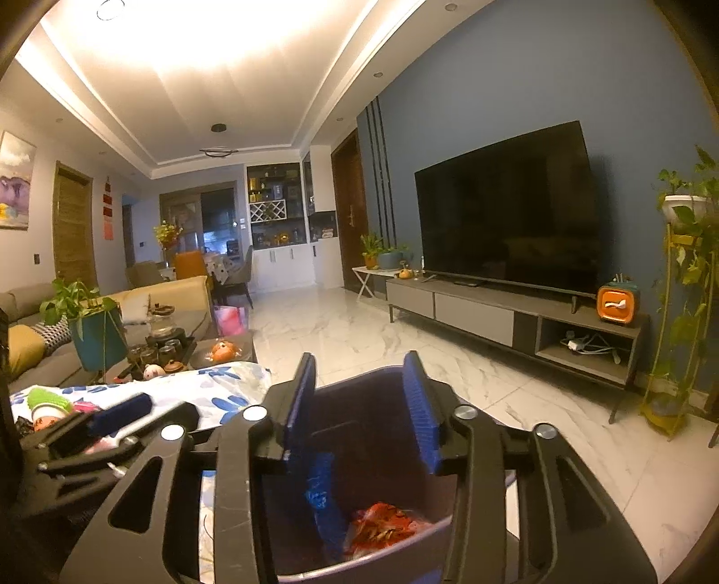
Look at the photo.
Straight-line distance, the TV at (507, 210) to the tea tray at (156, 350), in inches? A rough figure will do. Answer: About 70 inches
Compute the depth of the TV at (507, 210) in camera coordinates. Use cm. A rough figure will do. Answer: About 135 centimeters
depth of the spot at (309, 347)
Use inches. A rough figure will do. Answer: About 82 inches
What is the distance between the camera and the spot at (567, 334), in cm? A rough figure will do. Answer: About 105 centimeters
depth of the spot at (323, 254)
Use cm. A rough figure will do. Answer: About 457 centimeters
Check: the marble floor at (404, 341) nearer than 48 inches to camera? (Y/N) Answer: N
